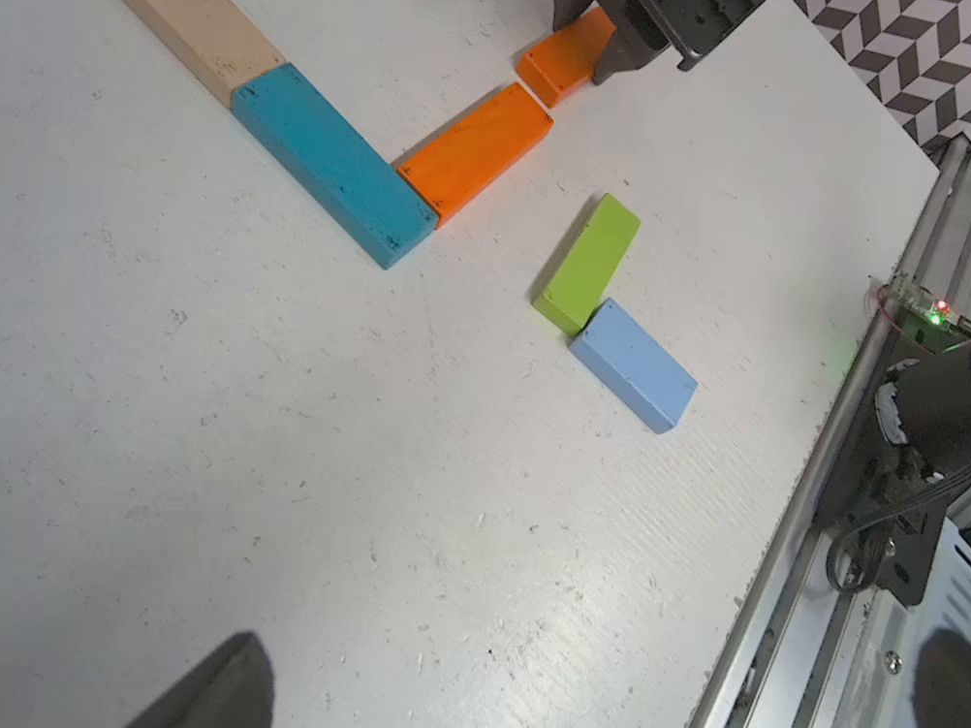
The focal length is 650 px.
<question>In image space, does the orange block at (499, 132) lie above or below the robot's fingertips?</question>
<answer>above</answer>
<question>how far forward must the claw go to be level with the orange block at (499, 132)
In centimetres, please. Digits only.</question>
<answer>26</answer>
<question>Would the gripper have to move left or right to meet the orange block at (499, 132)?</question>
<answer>left</answer>
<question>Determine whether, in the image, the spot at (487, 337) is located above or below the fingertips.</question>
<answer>above</answer>
